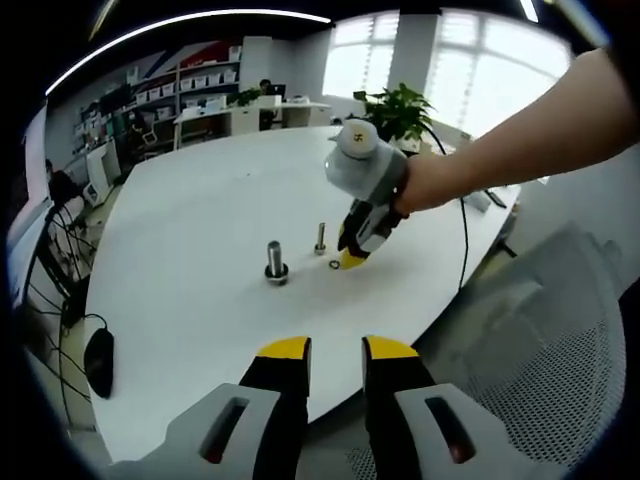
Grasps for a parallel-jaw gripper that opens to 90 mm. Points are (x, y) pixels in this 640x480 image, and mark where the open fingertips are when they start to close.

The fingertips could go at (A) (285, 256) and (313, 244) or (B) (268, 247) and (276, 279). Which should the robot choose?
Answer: B

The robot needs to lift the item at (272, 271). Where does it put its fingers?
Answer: [[259, 267], [290, 256]]

